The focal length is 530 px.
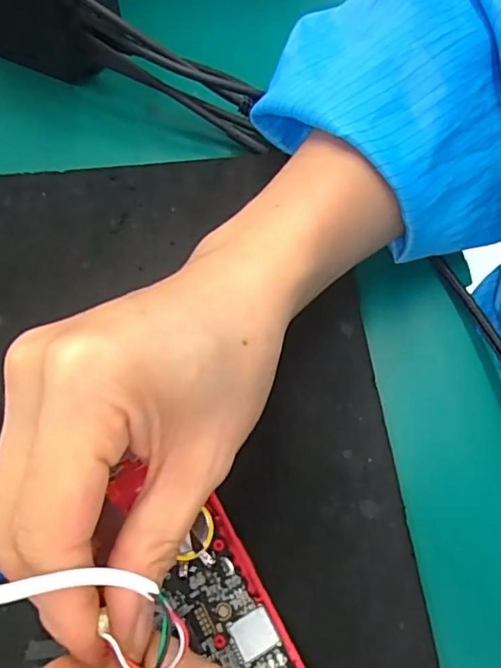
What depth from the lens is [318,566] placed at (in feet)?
0.630

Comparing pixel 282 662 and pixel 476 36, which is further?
pixel 476 36

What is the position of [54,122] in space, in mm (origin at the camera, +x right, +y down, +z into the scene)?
(-116, -125, 309)

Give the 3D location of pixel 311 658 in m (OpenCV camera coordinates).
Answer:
(0.020, 0.108, 0.180)

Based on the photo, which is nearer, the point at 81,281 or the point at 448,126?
the point at 448,126

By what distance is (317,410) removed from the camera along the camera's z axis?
218 mm

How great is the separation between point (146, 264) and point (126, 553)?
0.471 ft

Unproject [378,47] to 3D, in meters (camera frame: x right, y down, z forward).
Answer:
(0.052, -0.117, 0.212)

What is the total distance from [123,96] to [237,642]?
29.3cm

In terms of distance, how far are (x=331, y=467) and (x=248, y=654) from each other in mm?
70

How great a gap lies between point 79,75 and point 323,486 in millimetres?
274

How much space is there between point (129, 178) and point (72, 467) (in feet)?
0.624

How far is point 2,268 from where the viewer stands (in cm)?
24.6

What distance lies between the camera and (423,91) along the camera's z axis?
0.678ft

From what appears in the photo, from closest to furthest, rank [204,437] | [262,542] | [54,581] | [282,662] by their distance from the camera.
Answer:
[54,581], [204,437], [282,662], [262,542]

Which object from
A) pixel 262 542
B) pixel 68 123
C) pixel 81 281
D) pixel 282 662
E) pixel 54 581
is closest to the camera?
pixel 54 581

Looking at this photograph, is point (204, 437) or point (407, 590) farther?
point (407, 590)

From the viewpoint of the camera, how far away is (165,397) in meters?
0.133

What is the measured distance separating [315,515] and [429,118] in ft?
0.527

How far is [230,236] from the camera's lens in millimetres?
185

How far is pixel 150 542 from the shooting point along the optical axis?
0.143 meters

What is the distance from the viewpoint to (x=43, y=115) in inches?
12.24

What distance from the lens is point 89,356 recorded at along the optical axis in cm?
12.1
